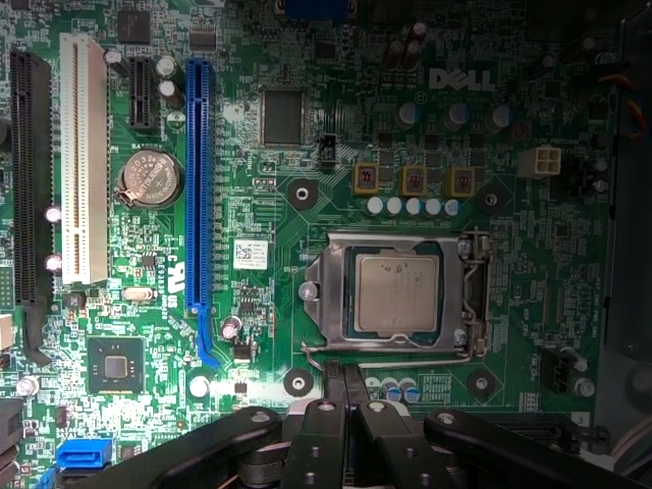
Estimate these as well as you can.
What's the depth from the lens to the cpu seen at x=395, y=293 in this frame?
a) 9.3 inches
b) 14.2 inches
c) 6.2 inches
c) 6.2 inches
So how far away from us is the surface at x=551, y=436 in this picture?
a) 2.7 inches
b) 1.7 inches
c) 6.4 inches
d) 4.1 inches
c) 6.4 inches
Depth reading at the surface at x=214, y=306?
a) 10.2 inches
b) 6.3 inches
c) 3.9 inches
b) 6.3 inches
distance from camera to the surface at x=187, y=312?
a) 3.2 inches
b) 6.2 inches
b) 6.2 inches
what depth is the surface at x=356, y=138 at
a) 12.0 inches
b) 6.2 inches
b) 6.2 inches
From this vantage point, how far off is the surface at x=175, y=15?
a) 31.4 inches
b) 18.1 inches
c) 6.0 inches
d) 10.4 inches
c) 6.0 inches
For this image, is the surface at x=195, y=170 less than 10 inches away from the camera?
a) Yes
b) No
a) Yes
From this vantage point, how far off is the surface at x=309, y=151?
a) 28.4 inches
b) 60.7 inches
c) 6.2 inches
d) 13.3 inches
c) 6.2 inches
